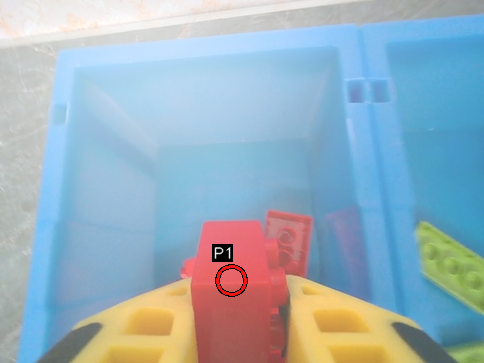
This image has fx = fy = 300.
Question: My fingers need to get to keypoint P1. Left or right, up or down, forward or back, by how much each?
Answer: 0.1 inches to the left / 0.8 inches up / 0.6 inches back

